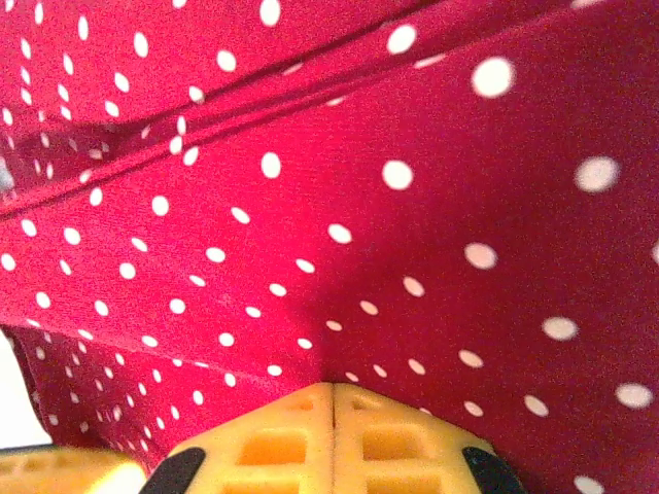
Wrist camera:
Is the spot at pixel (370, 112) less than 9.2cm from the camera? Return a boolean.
True
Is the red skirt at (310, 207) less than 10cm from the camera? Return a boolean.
True
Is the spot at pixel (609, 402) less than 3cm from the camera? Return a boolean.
False
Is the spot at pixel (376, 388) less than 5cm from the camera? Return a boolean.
False
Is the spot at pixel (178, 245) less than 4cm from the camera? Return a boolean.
False
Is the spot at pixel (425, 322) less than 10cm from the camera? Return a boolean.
True
